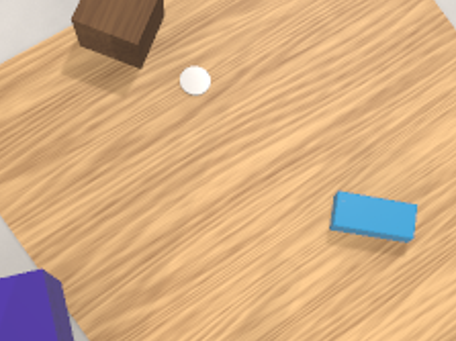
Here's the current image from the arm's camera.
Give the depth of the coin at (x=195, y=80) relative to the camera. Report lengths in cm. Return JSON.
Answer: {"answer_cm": 48.8}
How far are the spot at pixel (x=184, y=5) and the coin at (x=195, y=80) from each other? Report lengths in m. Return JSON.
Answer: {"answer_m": 0.049}
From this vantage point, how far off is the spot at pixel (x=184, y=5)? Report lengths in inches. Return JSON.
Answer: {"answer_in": 19.7}
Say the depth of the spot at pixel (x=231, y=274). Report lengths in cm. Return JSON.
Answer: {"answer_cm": 46.2}
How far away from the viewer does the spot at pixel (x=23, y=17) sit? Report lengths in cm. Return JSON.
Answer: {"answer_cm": 49.6}
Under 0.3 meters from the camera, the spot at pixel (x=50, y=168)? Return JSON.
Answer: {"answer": false}
